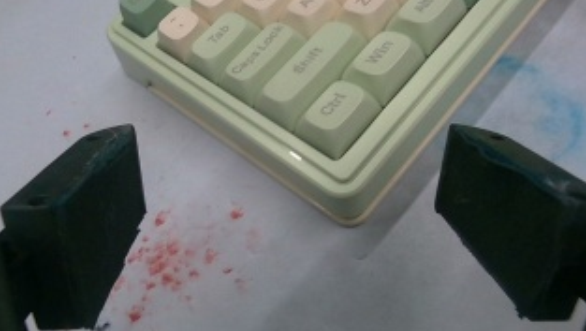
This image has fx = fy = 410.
Operator: distance camera the spot at (x=448, y=247)
Robot: 0.124m.
Operator: For the spot at (x=476, y=302) and the spot at (x=253, y=66), whose distance to the camera is larger?
Robot: the spot at (x=253, y=66)
Operator: Estimate how far from the lens the spot at (x=528, y=244) is.
Robot: It's roughly 0.078m from the lens.
Operator: I'd like the distance from the camera to the spot at (x=96, y=66).
Robot: I'd estimate 0.217m.
